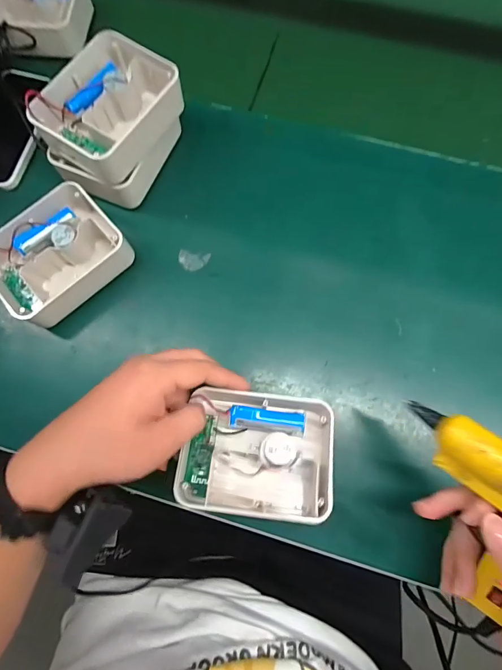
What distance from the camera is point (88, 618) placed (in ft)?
1.329

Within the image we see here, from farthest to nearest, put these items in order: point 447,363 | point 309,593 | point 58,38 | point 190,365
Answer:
point 309,593 > point 58,38 > point 447,363 > point 190,365

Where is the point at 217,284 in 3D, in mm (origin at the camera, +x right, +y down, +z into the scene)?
(-35, -54, 393)

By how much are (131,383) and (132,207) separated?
227 mm

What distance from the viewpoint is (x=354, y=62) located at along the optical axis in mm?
544

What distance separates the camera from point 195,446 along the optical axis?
33.0cm

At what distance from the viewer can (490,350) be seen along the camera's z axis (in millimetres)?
381

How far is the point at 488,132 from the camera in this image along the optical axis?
504mm

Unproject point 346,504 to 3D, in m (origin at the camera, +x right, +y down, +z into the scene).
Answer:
(0.092, 0.164, 0.354)

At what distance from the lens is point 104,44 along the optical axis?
1.212 ft

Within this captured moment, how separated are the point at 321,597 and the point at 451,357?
0.388 metres

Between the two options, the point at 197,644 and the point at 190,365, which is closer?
the point at 190,365

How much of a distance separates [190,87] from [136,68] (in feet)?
0.587

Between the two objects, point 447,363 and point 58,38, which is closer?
point 447,363

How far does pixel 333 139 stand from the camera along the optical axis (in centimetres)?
45.8

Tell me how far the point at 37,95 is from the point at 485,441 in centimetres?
47.5

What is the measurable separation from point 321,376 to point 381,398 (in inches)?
2.41

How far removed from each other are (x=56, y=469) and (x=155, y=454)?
0.069m

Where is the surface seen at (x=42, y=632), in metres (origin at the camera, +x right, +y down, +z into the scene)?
(-0.248, 0.353, 0.435)

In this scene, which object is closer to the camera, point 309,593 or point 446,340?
point 446,340

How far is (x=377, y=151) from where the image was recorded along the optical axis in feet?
1.493

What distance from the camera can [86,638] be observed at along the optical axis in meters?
0.393

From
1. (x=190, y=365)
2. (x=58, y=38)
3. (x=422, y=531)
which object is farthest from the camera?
(x=58, y=38)
